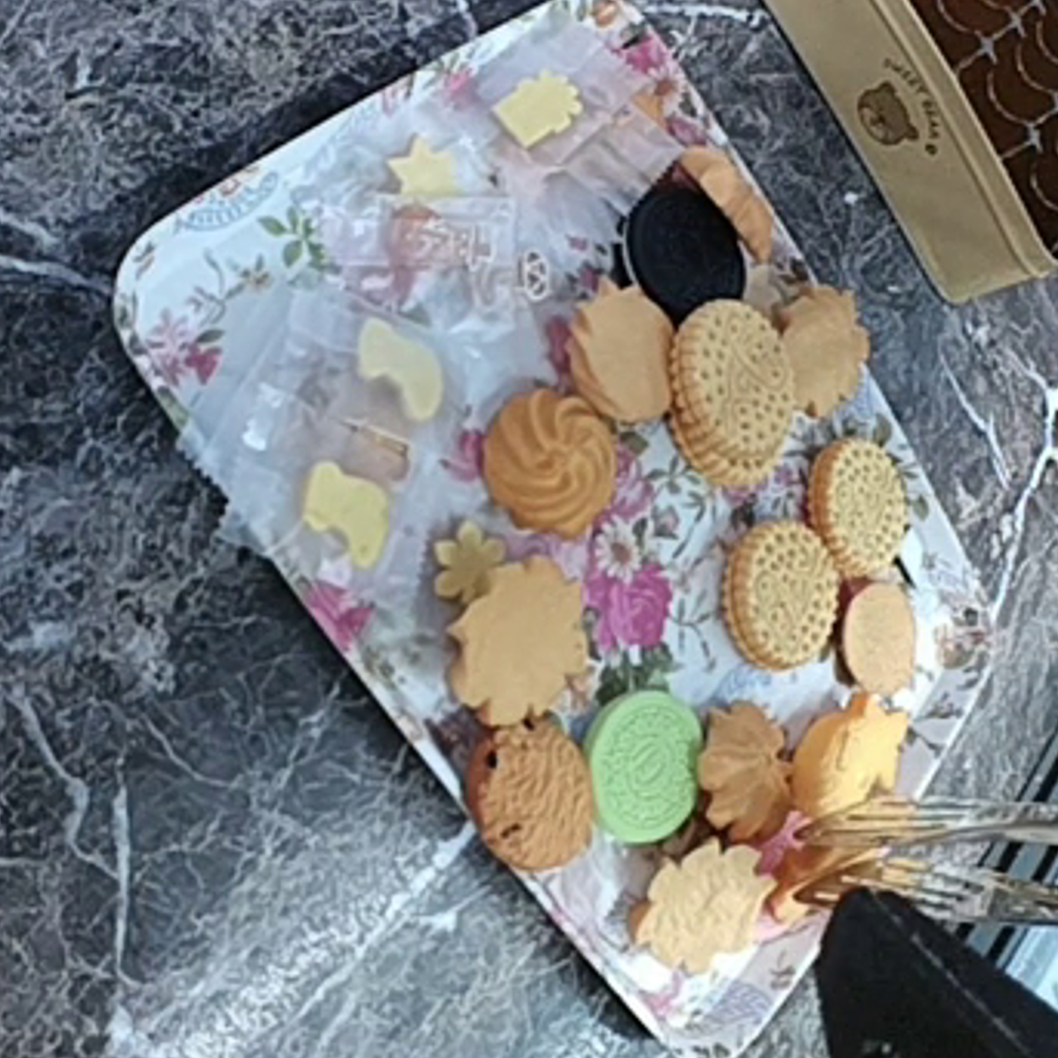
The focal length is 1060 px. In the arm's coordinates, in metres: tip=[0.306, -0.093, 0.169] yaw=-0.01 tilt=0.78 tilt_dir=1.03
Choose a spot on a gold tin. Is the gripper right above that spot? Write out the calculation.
Gold tin: pixel (939, 32)
Where the gripper would land: (97, 793)
Gap right in the picture ≈ 0.296 m
Gap up in the picture ≈ 0.260 m
Picture right, in the arm's axes = (cos(yaw), sin(yaw)) = (cos(-0.01), sin(-0.01)) = (1.000, -0.010)
Picture up, in the arm's axes = (-sin(yaw), cos(yaw)) = (0.010, 1.000)
Move = gap right * picture right + gap up * picture up = 0.296 * (1.000, -0.010) + 0.260 * (0.010, 1.000) = (0.299, 0.257) m
Goal = tip + move = (0.306, -0.093) + (0.299, 0.257) = (0.605, 0.164) m
Distance to move = sqrt(0.299^2 + 0.257^2) = 0.394 m
Lined up (within 0.02 m)? 0.394 >= 0.02, so no
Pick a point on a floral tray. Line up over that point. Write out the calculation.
Floral tray: pixel (211, 257)
Where the gripper would land: (97, 793)
Gap right in the picture ≈ 0.024 m
Gap up in the picture ≈ 0.131 m
Picture right, in the arm's axes = (cos(yaw), sin(yaw)) = (cos(-0.01), sin(-0.01)) = (1.000, -0.010)
Picture up, in the arm's axes = (-sin(yaw), cos(yaw)) = (0.010, 1.000)
Move = gap right * picture right + gap up * picture up = 0.024 * (1.000, -0.010) + 0.131 * (0.010, 1.000) = (0.025, 0.131) m
Goal = tip + move = (0.306, -0.093) + (0.025, 0.131) = (0.331, 0.038) m
Distance to move = sqrt(0.025^2 + 0.131^2) = 0.133 m
Lined up before moving (within 0.02 m)? 0.133 >= 0.02, so no
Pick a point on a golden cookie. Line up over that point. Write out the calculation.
Golden cookie: pixel (547, 448)
Where the gripper would land: (97, 793)
Gap right in the picture ≈ 0.114 m
Gap up in the picture ≈ 0.087 m
Picture right, in the arm's axes = (cos(yaw), sin(yaw)) = (cos(-0.01), sin(-0.01)) = (1.000, -0.010)
Picture up, in the arm's axes = (-sin(yaw), cos(yaw)) = (0.010, 1.000)
Move = gap right * picture right + gap up * picture up = 0.114 * (1.000, -0.010) + 0.087 * (0.010, 1.000) = (0.115, 0.086) m
Goal = tip + move = (0.306, -0.093) + (0.115, 0.086) = (0.421, -0.007) m
Distance to move = sqrt(0.115^2 + 0.086^2) = 0.144 m
Lined up before moving (within 0.02 m)? 0.144 >= 0.02, so no
